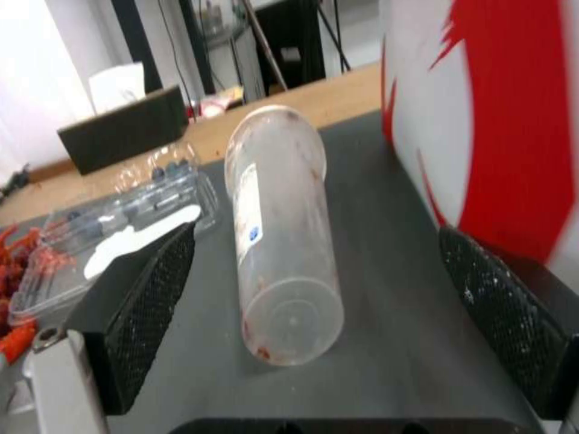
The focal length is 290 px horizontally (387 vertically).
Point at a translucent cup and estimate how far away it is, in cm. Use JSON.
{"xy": [292, 311], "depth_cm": 16.1}
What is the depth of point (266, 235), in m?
0.172
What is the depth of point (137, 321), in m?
0.082
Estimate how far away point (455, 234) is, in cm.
11.0
